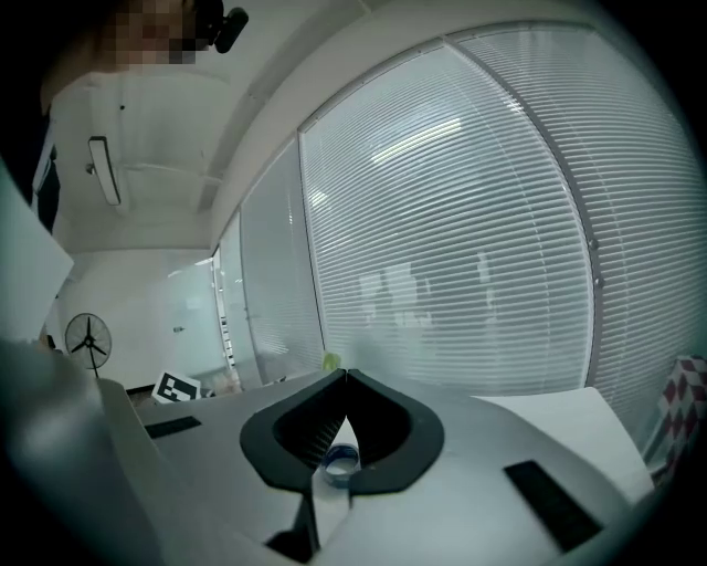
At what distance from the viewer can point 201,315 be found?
2.153 m

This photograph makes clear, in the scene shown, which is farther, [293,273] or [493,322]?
[293,273]

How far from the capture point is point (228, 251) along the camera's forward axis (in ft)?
5.482

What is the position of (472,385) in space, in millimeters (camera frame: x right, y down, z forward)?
(396, 343, 439)

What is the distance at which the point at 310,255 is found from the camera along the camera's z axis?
81.2 cm

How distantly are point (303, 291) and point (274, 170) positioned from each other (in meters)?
0.932

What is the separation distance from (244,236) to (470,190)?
163.7cm

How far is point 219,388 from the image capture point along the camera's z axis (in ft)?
5.882

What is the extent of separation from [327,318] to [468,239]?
0.651 m

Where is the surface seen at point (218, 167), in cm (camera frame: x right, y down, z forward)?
(-200.1, -170.3, 176.4)

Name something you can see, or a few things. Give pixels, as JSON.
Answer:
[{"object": "roll", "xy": [340, 463]}]

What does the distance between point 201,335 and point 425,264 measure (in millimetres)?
3236

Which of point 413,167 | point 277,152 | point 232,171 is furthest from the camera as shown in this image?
point 232,171

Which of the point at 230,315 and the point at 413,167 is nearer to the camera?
the point at 413,167

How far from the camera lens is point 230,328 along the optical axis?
1.797 metres

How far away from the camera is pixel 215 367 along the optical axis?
6.935 feet

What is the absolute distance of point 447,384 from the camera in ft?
1.586

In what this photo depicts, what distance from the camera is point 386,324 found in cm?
60.8
